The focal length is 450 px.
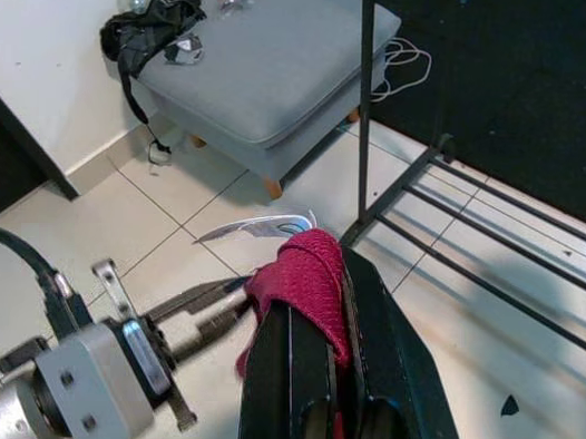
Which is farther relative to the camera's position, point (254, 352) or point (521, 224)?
point (521, 224)

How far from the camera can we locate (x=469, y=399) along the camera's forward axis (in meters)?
0.87

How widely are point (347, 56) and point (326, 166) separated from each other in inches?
13.29

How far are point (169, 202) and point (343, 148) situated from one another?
50.5 cm

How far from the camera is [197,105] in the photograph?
3.140 feet

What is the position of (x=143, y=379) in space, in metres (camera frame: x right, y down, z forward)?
(-0.078, 0.083, 0.235)

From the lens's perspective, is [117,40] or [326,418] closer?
[326,418]

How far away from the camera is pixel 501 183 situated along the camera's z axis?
110.0 cm

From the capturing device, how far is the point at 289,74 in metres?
0.94

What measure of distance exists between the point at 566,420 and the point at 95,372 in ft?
2.96

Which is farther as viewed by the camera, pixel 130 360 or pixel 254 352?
pixel 130 360

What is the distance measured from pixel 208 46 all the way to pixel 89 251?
60.7 cm

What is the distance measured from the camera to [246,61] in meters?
0.97

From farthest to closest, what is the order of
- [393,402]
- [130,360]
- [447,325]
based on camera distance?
[447,325] > [130,360] > [393,402]

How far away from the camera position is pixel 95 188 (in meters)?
1.29

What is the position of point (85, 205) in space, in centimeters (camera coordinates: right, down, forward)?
(-58.8, -4.0, 125.9)

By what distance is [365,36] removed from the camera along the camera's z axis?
0.62 m

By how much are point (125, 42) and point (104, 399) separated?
993 millimetres

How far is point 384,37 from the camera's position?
1024 millimetres

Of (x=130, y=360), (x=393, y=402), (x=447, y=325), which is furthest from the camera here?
(x=447, y=325)

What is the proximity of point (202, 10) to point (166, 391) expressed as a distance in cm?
107.3

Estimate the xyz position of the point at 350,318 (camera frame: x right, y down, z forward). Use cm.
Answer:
(1.0, 1.7, 7.7)

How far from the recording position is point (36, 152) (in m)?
1.12
